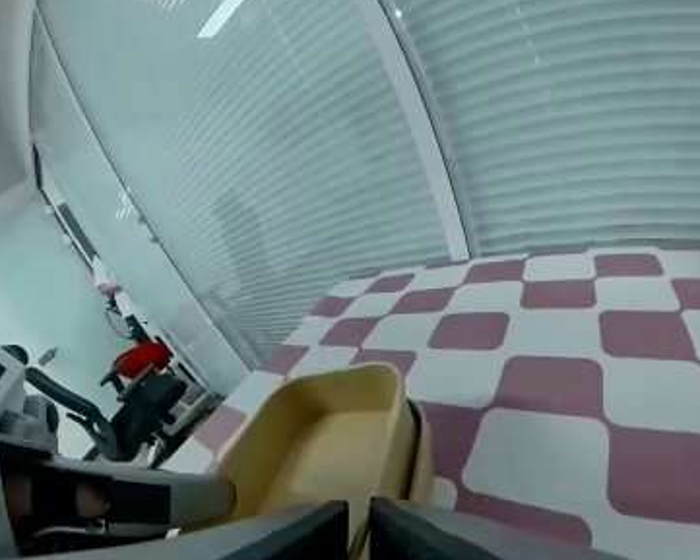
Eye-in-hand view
<question>Give me the range from the camera to point <489, 363>. (in mm) A rough figure will do. Digits only.</question>
<answer>244</answer>
<question>Give me the range from the camera to point <150, 223>. (in mm) A rough figure will do. Digits only.</question>
<answer>1038</answer>
<question>Give me the range from the camera to point <190, 233>. (in mm) A rough figure will do. Digits only.</question>
<answer>919</answer>
<question>Give me the range from the camera to point <90, 376>. (in mm) A rough figure will do. Digits only.</question>
<answer>1878</answer>
